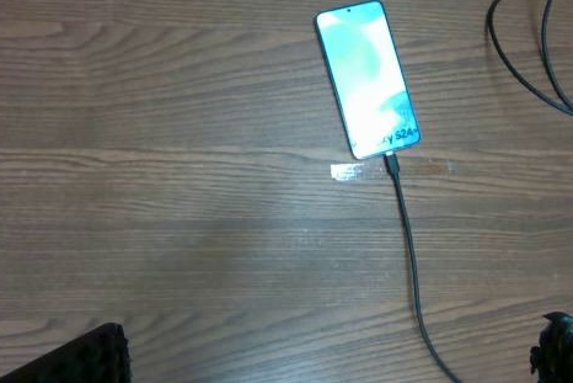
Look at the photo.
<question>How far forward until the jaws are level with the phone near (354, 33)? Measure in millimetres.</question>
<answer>around 378 mm</answer>
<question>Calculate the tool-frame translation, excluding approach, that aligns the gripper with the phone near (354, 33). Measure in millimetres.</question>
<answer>right 34 mm, up 49 mm</answer>
